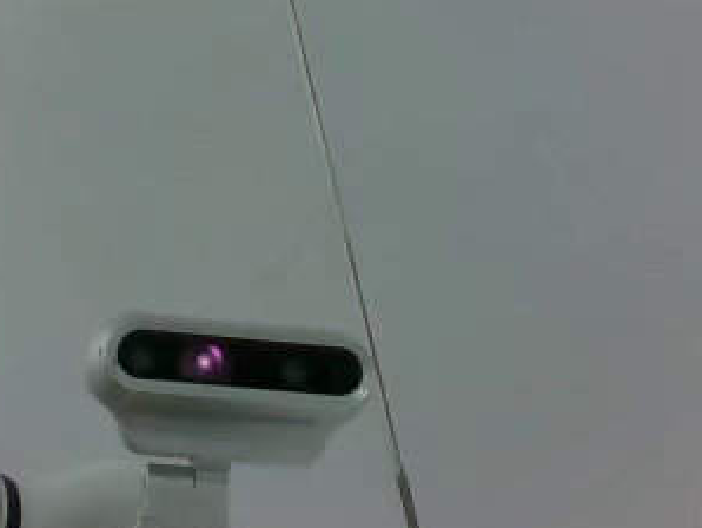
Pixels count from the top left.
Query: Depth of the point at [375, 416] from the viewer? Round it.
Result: 79 cm
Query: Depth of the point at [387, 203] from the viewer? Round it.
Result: 79 cm
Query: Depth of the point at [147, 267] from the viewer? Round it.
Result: 78 cm
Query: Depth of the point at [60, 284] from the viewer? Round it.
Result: 78 cm
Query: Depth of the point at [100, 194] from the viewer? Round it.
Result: 78 cm
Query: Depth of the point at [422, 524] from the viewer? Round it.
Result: 80 cm
